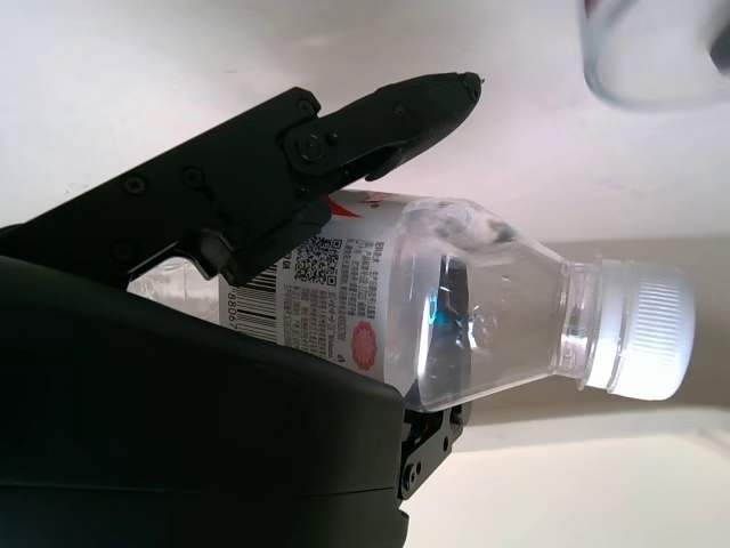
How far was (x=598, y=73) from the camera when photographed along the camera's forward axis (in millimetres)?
263

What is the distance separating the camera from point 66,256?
65 mm

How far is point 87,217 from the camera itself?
6.7cm

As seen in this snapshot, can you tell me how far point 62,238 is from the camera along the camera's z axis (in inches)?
2.58

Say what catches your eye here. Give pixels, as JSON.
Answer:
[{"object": "bottle", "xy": [455, 303]}]
